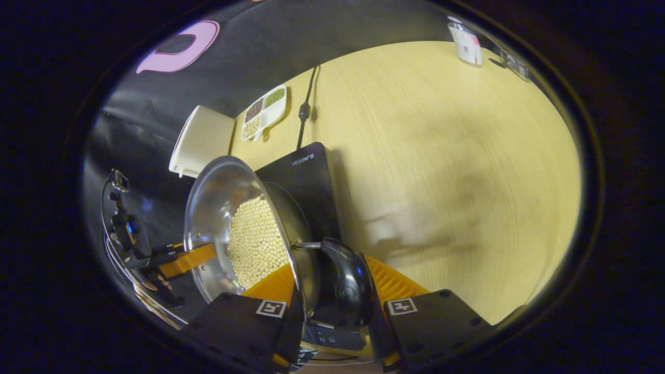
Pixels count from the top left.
Estimate the camera's range to the cooktop at (x=306, y=179).
Roughly 20.3 centimeters.

Is the distance from the camera to the spot at (x=451, y=185) smaller than the distance from the camera to the spot at (x=361, y=205)? Return a boolean.
True

Given 22 centimeters, is the spot at (x=258, y=113) nearer the camera than that? Return a boolean.
False

